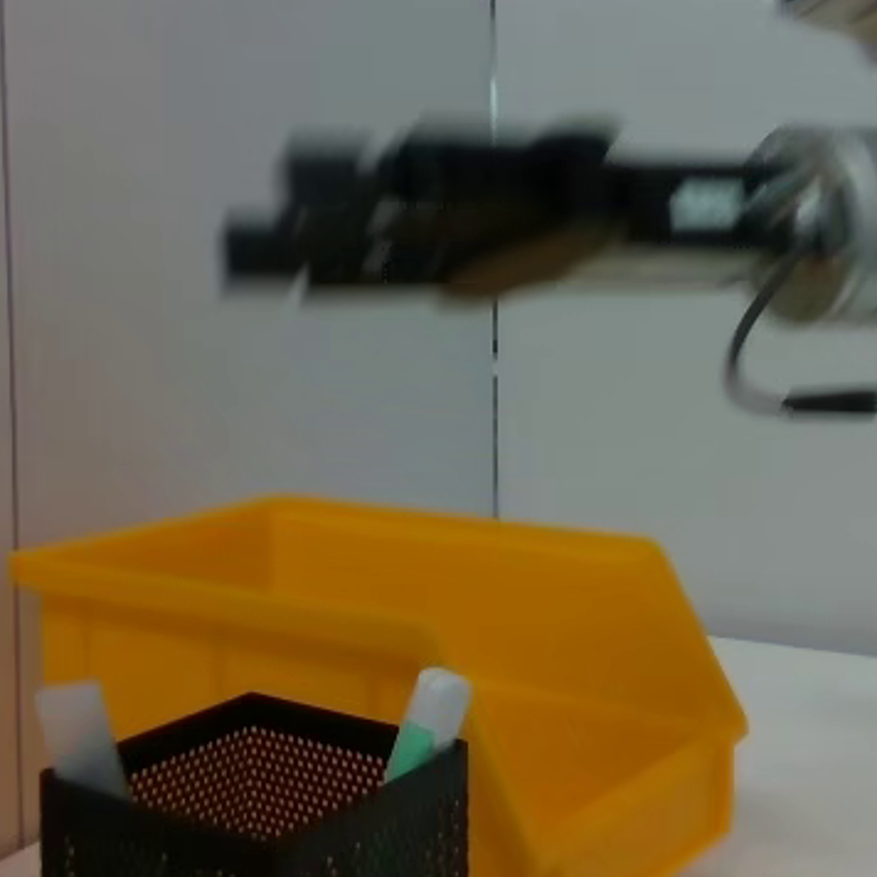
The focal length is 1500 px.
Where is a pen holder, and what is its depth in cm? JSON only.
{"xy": [257, 811], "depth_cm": 39.2}
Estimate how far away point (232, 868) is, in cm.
30.7
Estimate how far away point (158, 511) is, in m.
0.645
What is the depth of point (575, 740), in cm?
54.8
